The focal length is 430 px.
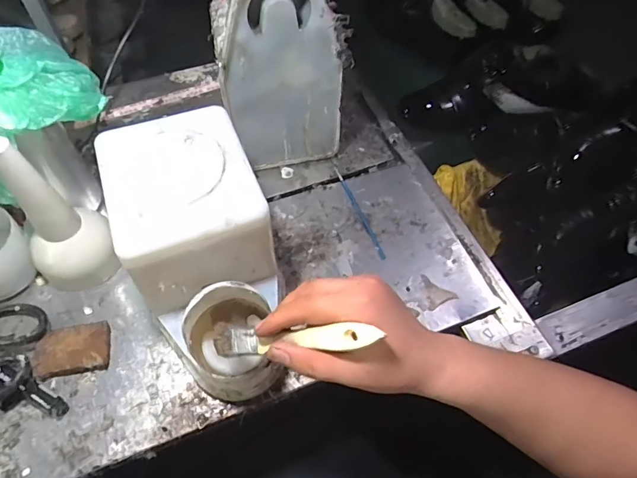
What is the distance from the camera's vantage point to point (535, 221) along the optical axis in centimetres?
65.9

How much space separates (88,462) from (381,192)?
1.461ft

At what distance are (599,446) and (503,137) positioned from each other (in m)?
0.456

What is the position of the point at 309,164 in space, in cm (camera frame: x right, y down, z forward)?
(-1.3, -10.6, 61.6)

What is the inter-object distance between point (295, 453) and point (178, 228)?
1.337 ft

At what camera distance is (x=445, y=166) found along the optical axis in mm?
654

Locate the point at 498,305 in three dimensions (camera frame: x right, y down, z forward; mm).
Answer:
(216, 79, 521)

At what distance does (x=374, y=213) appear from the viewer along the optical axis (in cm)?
56.5

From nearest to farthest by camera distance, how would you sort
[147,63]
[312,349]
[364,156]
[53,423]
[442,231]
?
[312,349] < [53,423] < [442,231] < [364,156] < [147,63]

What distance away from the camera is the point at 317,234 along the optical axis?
0.549m

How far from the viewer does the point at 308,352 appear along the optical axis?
311 millimetres

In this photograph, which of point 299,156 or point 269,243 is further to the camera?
point 299,156

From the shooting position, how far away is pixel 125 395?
0.437 meters

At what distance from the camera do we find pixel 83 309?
18.98 inches

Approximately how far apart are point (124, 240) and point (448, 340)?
27.5 centimetres

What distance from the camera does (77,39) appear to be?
0.901 m

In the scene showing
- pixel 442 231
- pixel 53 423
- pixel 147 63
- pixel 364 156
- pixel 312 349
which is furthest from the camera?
pixel 147 63

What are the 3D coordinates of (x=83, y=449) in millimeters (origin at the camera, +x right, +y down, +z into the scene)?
(-222, 199, 410)

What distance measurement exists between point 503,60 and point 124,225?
2.080 feet

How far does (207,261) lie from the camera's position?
401 millimetres

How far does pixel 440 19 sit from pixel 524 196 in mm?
350

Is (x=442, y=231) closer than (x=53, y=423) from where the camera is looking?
No

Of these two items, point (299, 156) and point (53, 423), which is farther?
point (299, 156)
